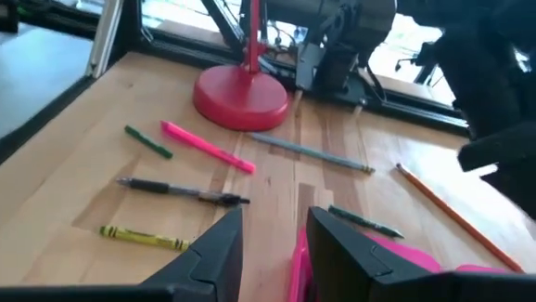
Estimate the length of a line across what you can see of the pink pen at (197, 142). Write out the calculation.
Actual size ~ 13.4 cm
Edge pixels: (160, 124), (254, 171)
Size in pixels = sqrt((254 - 160)**2 + (171 - 124)**2) = 105 px
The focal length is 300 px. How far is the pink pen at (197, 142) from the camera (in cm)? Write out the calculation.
Depth = focal length * actual size / size in pixels = 300 * 13.4 / 105 = 38.3 cm
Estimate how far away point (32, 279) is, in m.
0.235
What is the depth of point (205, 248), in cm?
7.3
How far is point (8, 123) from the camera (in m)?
0.346
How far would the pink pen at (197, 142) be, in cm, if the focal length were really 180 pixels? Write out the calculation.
Depth = focal length * actual size / size in pixels = 180 * 13.4 / 105 = 23.0 cm
